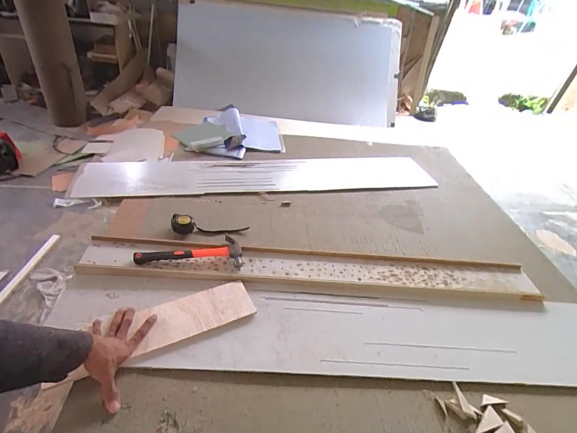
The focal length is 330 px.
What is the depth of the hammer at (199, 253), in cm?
86.5
